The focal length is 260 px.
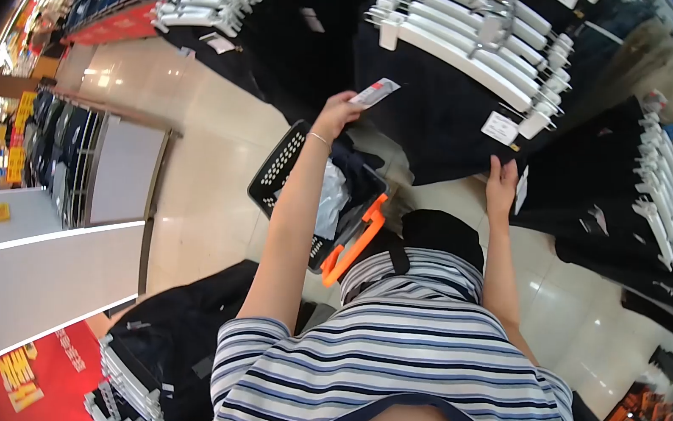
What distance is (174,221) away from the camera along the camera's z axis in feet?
5.933

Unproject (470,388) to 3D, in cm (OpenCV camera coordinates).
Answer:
(11.5, 15.2, 16.5)

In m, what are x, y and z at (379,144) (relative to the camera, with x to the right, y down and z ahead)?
(0.235, -0.371, 1.415)

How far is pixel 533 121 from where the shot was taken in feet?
0.876

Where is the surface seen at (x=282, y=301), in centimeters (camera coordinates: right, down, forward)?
(-6.7, 11.0, 30.1)

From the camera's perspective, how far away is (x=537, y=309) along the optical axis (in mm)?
1363

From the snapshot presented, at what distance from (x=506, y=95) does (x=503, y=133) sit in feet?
0.230

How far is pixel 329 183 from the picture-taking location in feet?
3.722

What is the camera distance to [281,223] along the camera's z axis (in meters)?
0.386

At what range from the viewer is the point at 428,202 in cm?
134.2

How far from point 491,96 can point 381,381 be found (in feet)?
1.183

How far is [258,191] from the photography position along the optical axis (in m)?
1.047

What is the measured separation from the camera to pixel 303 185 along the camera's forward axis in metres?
0.424

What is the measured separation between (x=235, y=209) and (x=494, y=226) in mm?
1682

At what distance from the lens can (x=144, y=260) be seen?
6.008 feet
